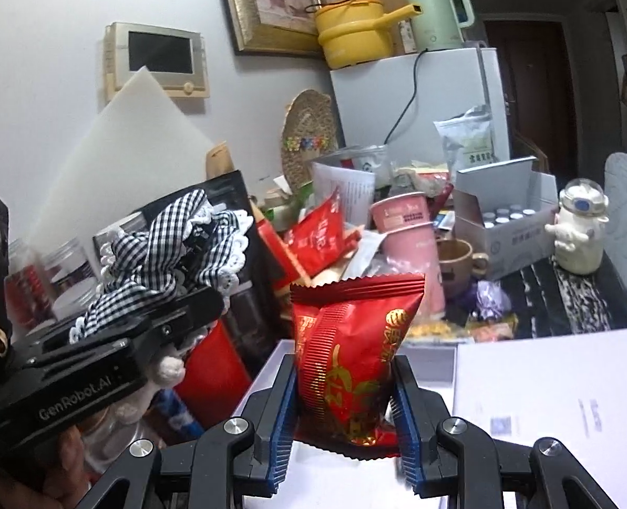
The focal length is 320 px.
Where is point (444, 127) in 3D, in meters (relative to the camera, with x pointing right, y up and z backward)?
(0.223, 0.227, -0.504)

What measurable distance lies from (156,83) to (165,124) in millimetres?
81

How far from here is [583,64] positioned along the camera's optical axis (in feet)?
6.40

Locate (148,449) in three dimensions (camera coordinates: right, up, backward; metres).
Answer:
(-0.044, -0.048, -0.064)

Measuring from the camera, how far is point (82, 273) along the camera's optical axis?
1.002ft

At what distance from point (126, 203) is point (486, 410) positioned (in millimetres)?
542

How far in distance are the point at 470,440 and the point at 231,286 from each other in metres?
0.14

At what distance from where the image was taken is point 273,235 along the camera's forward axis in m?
0.40

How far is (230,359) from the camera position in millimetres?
353

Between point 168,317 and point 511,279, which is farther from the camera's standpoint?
point 511,279

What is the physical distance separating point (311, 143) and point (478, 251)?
0.41 meters

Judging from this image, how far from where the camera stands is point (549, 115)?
2.59 metres

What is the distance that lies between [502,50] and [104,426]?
13.177ft

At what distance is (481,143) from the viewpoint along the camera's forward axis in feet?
1.80

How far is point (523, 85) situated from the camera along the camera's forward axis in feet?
8.62

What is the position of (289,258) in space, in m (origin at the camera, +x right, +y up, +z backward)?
(-0.030, -0.005, -0.403)

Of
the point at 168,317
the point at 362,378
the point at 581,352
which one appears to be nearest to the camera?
the point at 362,378

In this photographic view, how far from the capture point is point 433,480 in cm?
5.8

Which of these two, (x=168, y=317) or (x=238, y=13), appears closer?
(x=168, y=317)

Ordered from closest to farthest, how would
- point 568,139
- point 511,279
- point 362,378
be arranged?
point 362,378, point 511,279, point 568,139

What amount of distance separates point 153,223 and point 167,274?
2.9cm

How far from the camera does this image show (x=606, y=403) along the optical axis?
6.62 inches
